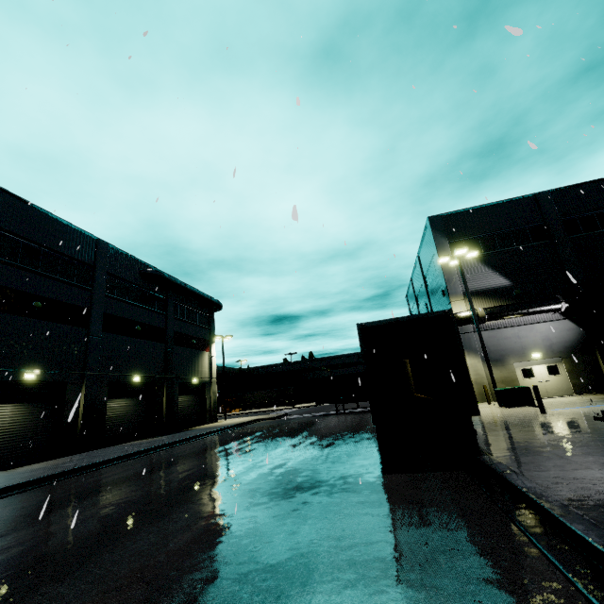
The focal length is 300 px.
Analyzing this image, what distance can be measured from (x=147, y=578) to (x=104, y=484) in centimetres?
825

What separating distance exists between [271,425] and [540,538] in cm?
2392

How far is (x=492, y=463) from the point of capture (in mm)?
6684

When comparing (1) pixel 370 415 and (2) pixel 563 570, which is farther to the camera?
(1) pixel 370 415

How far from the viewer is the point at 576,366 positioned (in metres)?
20.4

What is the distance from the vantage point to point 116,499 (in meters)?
8.45

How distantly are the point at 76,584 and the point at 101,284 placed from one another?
873 inches

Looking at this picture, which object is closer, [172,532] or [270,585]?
[270,585]

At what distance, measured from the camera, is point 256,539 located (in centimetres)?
505

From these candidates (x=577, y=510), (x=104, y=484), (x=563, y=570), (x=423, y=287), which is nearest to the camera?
(x=563, y=570)

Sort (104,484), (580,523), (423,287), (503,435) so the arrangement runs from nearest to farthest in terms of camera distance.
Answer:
1. (580,523)
2. (503,435)
3. (104,484)
4. (423,287)

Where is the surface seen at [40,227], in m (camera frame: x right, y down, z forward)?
(-16.45, -4.65, 18.97)

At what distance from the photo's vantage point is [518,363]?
2133 cm

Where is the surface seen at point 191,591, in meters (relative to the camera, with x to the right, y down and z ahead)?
(-1.41, 3.68, 3.84)

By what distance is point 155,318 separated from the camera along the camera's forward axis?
2772 centimetres

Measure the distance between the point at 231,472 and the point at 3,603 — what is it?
651 cm

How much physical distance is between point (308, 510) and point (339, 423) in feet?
52.4

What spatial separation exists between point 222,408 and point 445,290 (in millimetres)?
51338

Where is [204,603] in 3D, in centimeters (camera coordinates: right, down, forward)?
(-116, 357, 357)

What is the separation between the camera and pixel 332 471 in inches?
345

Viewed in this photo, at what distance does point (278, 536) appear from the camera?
506 centimetres

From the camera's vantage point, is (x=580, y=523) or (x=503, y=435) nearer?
(x=580, y=523)

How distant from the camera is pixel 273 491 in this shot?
7.55 metres
